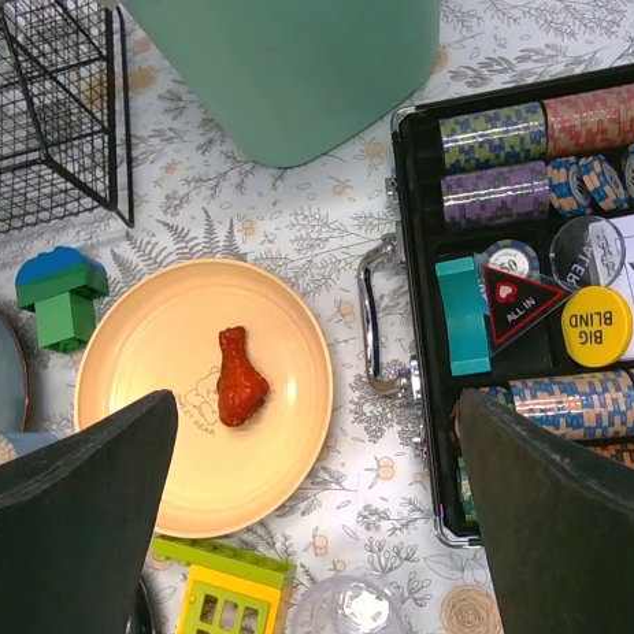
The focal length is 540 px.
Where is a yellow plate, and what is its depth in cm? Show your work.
Location: (230, 475)
Opposite edges: (132, 289), (289, 493)
Size in the image = sqrt((289 - 132)**2 + (493 - 289)**2) = 257 px
Actual size ~ 19.5 cm
Depth = focal length * actual size / size in the image = 540 * 19.5 / 257 = 41.0 cm
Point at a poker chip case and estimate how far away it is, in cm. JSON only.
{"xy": [422, 240], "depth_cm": 35.7}
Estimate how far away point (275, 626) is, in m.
0.339
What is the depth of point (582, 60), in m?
0.399
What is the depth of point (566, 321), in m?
0.345
